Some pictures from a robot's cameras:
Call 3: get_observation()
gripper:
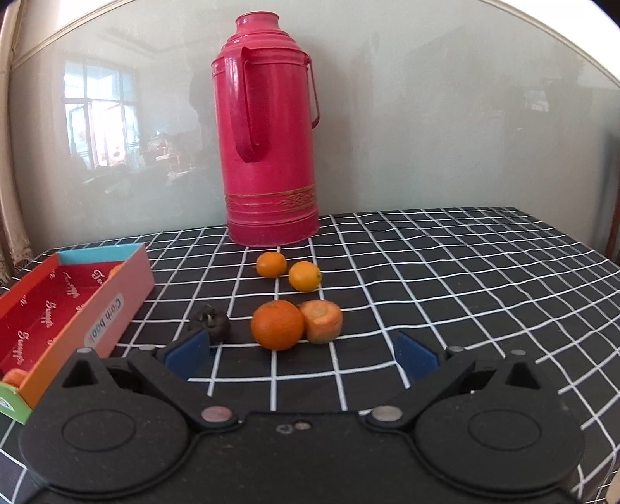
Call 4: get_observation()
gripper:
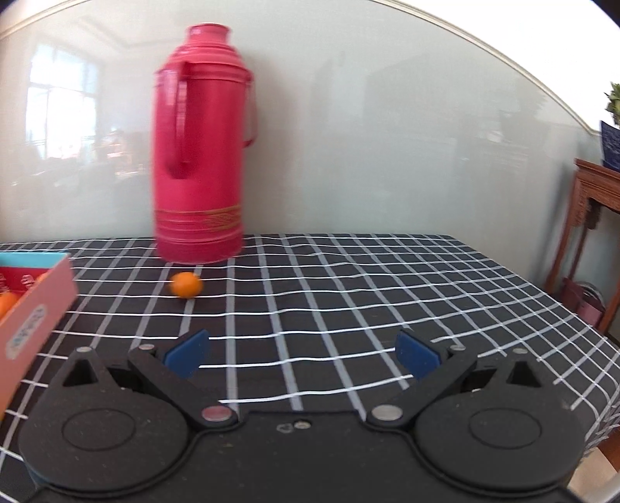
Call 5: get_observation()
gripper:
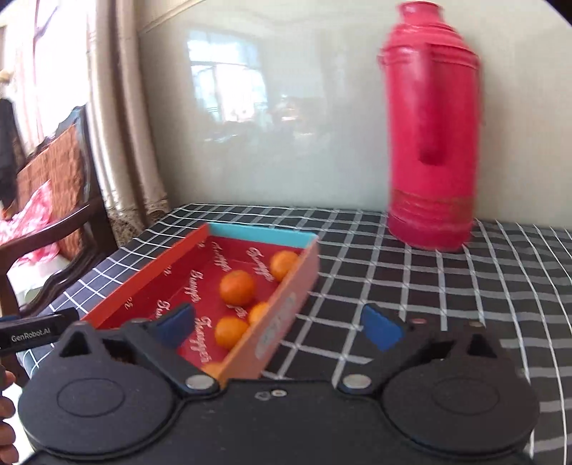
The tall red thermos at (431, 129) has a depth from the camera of 25.0 centimetres.
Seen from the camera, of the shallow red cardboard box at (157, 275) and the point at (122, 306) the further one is the shallow red cardboard box at (157, 275).
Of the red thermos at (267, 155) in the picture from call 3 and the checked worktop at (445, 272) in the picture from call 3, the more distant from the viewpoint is the red thermos.
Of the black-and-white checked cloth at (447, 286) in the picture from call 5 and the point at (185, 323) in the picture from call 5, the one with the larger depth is the black-and-white checked cloth at (447, 286) in the picture from call 5.
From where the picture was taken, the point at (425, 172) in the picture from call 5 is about 29.9 centimetres away.
